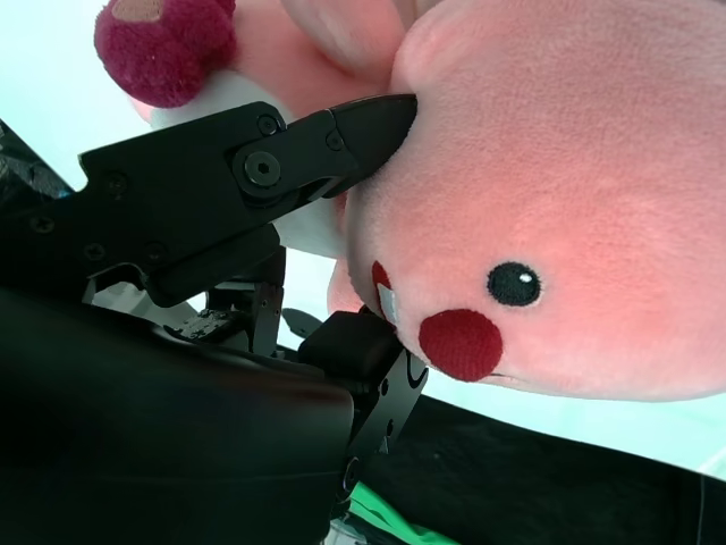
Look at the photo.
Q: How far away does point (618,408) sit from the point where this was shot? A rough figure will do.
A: Roughly 292 mm
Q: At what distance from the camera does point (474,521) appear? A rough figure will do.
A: Roughly 756 mm
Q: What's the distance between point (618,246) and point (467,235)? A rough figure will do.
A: Roughly 26 mm
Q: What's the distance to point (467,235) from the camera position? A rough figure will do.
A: Roughly 86 mm
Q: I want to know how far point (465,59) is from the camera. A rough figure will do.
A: Roughly 81 mm
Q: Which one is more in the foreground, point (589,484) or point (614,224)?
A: Point (614,224)
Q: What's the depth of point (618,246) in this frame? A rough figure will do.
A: Roughly 77 mm
